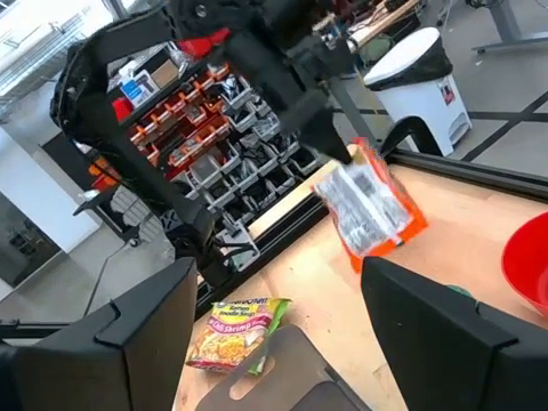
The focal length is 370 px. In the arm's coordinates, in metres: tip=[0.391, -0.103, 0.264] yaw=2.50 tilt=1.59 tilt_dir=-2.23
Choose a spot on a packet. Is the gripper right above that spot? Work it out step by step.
Packet: at (370, 206)
Where the gripper would land: below the image
Error right in the image ≈ 0.064 m
Error up in the image ≈ 0.337 m
Image right, in the arm's axes = (cos(yaw), sin(yaw)) = (cos(2.50), sin(2.50)) = (-0.801, 0.598)
Image up, in the arm's axes = (-sin(yaw), cos(yaw)) = (-0.598, -0.801)
Move = error right · image right + error up · image up = 0.064 · (-0.801, 0.598) + 0.337 · (-0.598, -0.801) = (-0.253, -0.232) m
Target = tip + move = (0.391, -0.103) + (-0.253, -0.232) = (0.138, -0.335) m
Length of the move = √((-0.253)² + (-0.232)²) = 0.343 m
Lined up (within 0.02 m)? 0.343 ≥ 0.02, so no
